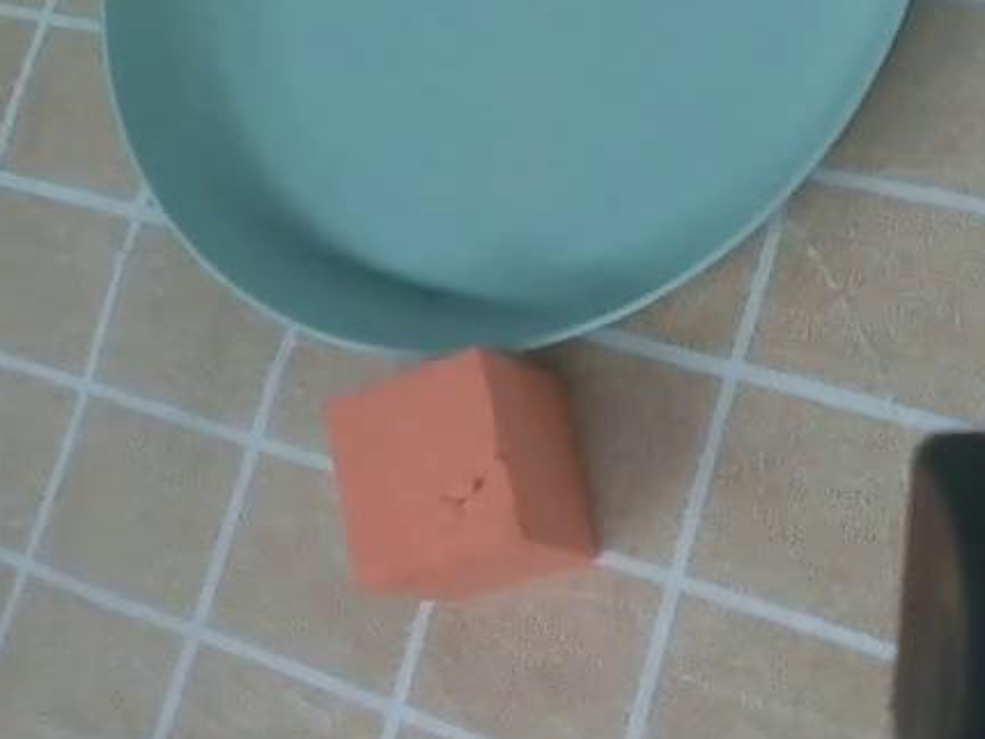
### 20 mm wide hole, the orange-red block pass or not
no

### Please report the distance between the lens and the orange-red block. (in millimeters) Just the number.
368

